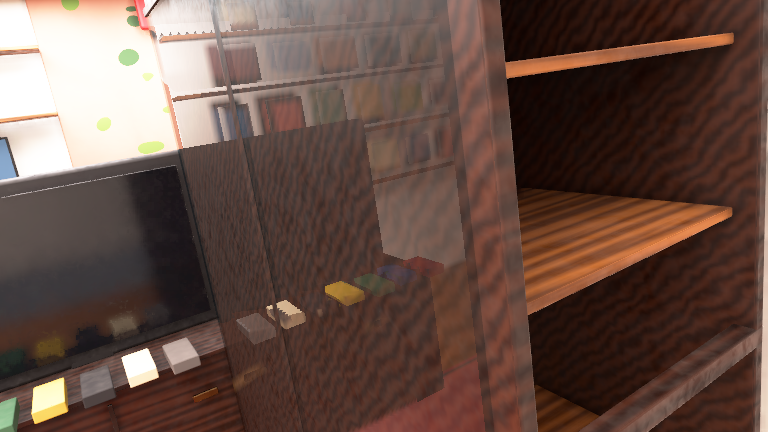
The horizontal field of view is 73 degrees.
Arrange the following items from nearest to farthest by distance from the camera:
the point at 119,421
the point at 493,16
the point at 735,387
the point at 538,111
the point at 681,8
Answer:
1. the point at 493,16
2. the point at 681,8
3. the point at 735,387
4. the point at 538,111
5. the point at 119,421

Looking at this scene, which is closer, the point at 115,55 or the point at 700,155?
the point at 700,155

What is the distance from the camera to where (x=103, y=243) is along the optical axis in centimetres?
211.5

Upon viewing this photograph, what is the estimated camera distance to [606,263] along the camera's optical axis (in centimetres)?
75.5

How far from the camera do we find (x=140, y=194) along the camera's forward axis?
2.168m

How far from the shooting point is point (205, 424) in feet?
6.981

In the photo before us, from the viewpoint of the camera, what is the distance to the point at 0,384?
6.542ft

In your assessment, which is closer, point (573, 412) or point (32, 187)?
point (573, 412)

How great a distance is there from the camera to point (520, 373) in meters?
0.612

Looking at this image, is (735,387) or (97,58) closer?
(735,387)

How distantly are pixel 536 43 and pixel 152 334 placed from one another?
1.969m

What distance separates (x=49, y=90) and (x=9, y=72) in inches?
7.79

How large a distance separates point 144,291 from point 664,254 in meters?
1.995

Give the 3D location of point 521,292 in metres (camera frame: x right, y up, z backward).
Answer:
(0.159, -0.088, -0.596)

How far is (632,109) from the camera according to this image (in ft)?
3.417

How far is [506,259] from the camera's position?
57.8cm

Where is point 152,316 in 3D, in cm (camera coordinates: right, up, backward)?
(-100.8, -43.7, -225.0)

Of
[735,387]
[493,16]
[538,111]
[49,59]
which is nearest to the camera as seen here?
[493,16]

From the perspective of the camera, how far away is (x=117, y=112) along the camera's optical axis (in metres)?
3.111

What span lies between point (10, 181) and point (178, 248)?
65.9cm

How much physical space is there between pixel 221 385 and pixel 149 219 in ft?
2.501

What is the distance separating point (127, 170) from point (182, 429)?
1.079 meters

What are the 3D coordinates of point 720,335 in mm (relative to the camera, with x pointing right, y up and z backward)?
(614, -218, -944)
